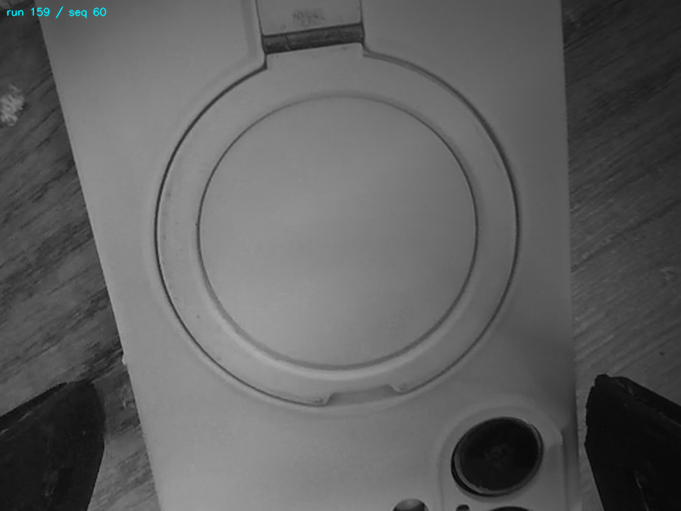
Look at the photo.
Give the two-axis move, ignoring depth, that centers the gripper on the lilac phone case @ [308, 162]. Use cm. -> left: 0.5 centimetres and up: 4.6 centimetres
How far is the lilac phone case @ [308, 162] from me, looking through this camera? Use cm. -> 7.8 centimetres
